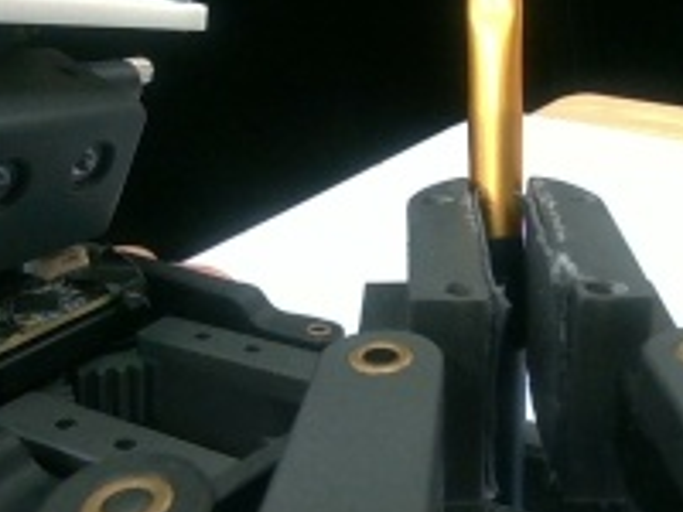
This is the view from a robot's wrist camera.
500 mm — is the point at x=227, y=73 closer than that to the camera?
no
distance camera the point at x=326, y=39
(in mm)
1240 mm
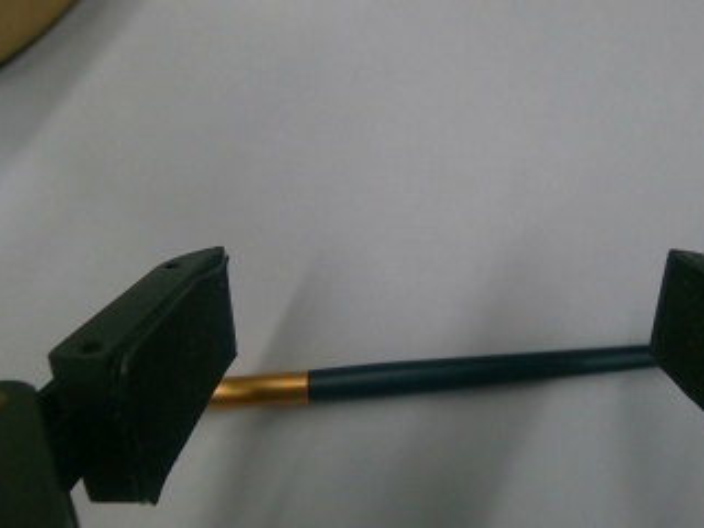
300 mm — is the point at x=163, y=67 closer than that to the camera?
yes
distance camera the point at x=82, y=313
(in mm)
130 mm
